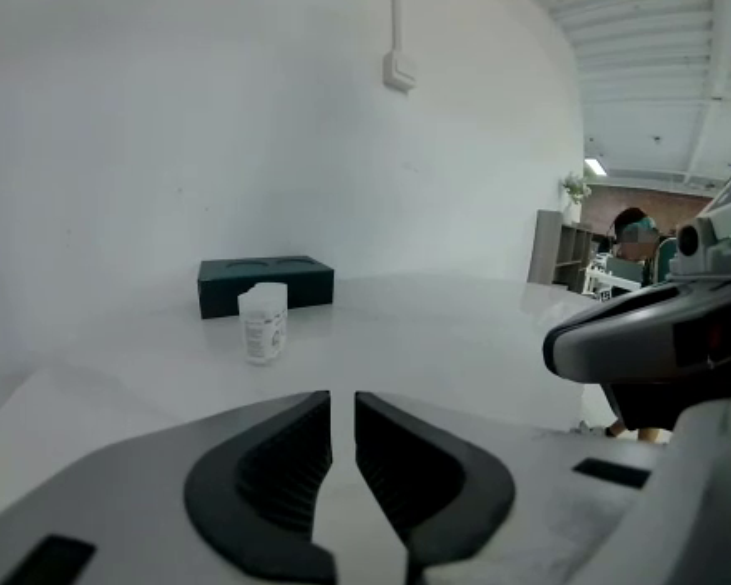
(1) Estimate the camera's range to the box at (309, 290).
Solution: 447 mm.
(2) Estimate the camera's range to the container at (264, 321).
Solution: 253 mm.
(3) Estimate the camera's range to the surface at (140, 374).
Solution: 215 mm.
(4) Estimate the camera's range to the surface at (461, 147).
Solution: 746 mm.
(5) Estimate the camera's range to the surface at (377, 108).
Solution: 555 mm.
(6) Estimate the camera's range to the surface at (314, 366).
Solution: 288 mm.
